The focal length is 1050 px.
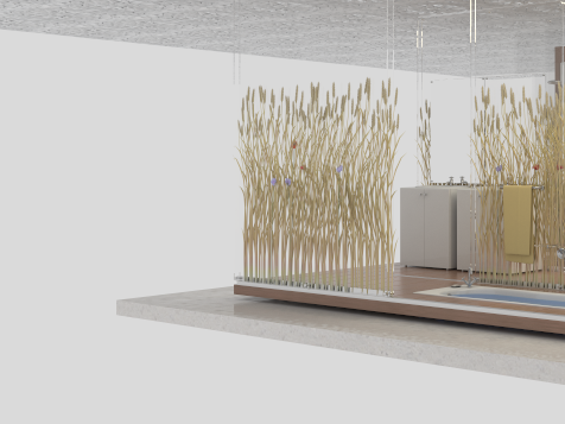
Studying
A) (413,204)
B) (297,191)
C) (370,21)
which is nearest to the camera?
(370,21)

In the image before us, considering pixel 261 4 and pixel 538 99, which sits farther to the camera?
pixel 261 4

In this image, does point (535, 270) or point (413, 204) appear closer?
point (535, 270)

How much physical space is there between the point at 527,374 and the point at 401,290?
7.44 ft

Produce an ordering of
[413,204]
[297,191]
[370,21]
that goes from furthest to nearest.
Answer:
1. [413,204]
2. [297,191]
3. [370,21]

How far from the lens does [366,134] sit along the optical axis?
328 inches

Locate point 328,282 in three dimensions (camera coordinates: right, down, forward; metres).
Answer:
(0.38, 0.57, 8.68)

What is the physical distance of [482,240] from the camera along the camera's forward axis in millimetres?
9059

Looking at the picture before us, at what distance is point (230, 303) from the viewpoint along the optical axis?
30.5 feet

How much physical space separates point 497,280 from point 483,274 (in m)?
0.16

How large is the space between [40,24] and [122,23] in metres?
1.04

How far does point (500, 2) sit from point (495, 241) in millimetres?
2056

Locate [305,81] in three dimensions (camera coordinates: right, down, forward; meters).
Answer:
(0.19, -1.09, 8.80)

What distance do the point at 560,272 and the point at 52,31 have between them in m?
8.45

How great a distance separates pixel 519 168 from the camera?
8.75 metres

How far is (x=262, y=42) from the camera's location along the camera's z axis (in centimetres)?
915

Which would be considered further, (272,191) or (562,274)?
(272,191)

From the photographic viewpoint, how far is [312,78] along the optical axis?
873 centimetres

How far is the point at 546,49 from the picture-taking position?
850 centimetres

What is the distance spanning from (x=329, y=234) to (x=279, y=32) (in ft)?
5.90

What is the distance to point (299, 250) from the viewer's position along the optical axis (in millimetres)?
8915

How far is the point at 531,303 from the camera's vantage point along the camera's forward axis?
8093 mm

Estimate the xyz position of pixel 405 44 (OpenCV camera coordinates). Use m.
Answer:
(1.81, -2.48, 15.40)
